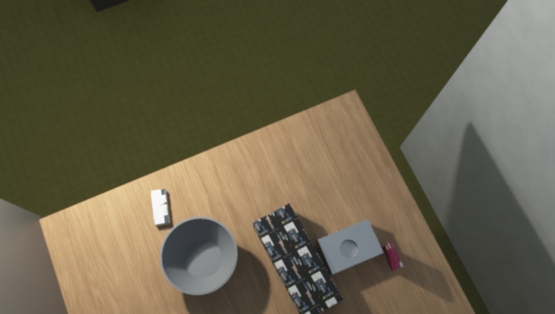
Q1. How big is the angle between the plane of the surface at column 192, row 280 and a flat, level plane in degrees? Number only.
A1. 58

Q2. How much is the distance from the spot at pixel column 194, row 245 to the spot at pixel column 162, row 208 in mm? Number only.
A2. 99

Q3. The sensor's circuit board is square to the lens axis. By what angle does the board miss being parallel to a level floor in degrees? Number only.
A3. 17

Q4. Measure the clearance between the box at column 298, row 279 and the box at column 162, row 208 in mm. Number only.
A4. 169

